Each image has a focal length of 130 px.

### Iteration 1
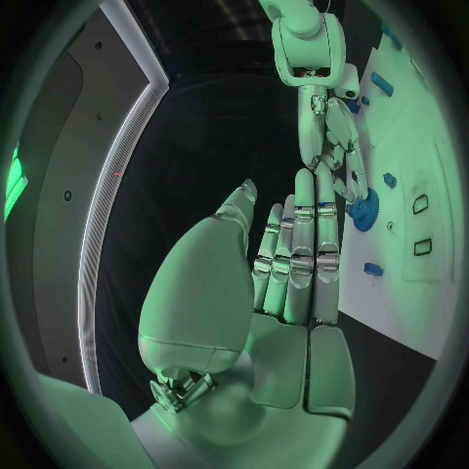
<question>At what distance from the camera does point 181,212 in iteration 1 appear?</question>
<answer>Point 181,212 in iteration 1 sits about 0.640 m away.</answer>

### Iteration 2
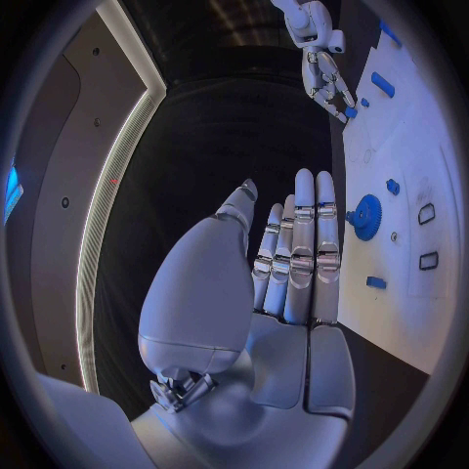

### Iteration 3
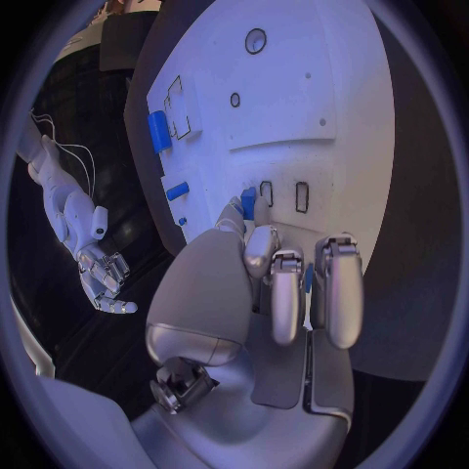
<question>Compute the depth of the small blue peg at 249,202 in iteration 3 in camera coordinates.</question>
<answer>Around 0.131 m.</answer>
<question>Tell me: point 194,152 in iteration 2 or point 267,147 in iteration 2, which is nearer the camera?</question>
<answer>Closer: point 267,147 in iteration 2</answer>
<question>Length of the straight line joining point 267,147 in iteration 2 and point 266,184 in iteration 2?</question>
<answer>About 0.171 m apart.</answer>
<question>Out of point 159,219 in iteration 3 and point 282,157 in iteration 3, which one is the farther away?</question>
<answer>Point 159,219 in iteration 3, by depth.</answer>
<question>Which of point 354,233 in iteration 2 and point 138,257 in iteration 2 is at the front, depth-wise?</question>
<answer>That would be point 354,233 in iteration 2.</answer>
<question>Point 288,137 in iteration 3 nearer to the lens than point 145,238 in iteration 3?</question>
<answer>yes</answer>
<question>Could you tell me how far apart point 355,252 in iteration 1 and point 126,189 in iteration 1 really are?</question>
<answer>The distance is about 1.293 m.</answer>
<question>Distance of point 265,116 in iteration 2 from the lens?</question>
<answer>It's 0.632 m away.</answer>
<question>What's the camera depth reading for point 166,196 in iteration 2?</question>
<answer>Roughly 0.677 m from the viewpoint.</answer>
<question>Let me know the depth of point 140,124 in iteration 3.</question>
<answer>Roughly 0.266 m from the viewpoint.</answer>
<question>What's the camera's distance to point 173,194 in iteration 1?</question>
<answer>That's 0.672 m.</answer>
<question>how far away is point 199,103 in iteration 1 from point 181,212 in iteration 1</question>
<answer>approx 0.672 m</answer>
